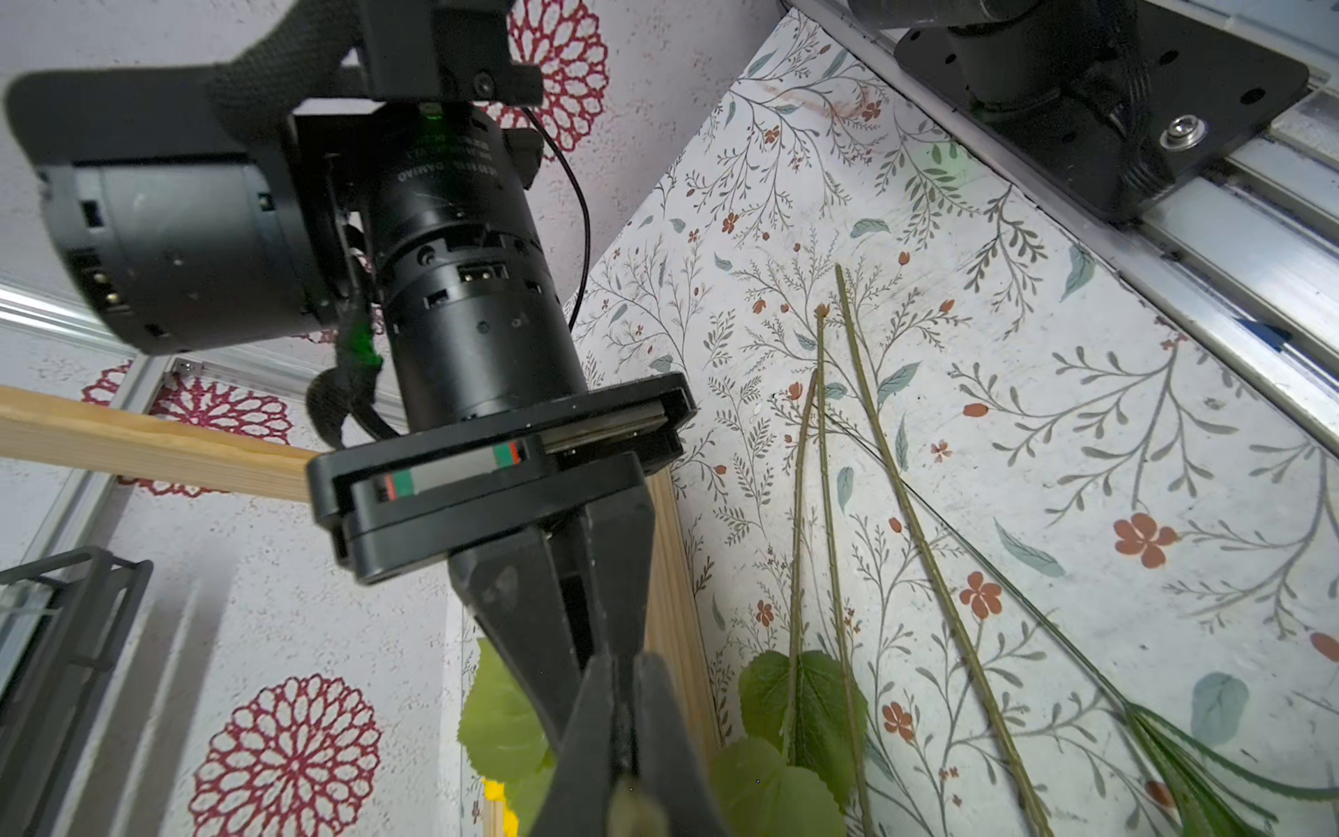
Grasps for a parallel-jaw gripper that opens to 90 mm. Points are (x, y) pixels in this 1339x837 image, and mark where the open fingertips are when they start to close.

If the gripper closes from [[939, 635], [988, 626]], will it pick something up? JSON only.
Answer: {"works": true}

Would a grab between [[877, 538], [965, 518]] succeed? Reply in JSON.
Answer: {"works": false, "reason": "blocked"}

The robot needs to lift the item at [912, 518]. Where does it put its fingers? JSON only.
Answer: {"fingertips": [[875, 519], [955, 502]]}

